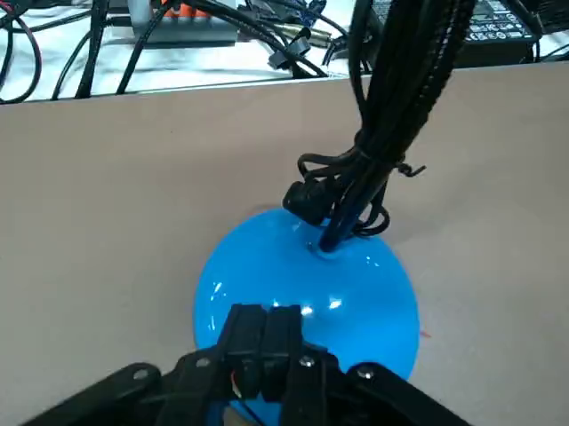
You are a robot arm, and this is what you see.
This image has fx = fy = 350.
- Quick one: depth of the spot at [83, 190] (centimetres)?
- 23.4 cm
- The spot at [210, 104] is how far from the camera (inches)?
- 11.3 in
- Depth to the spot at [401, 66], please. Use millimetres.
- 110 mm
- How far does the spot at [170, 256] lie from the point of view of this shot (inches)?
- 8.7 in
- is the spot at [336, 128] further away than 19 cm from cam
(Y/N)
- Y
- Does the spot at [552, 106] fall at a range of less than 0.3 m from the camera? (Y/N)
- N
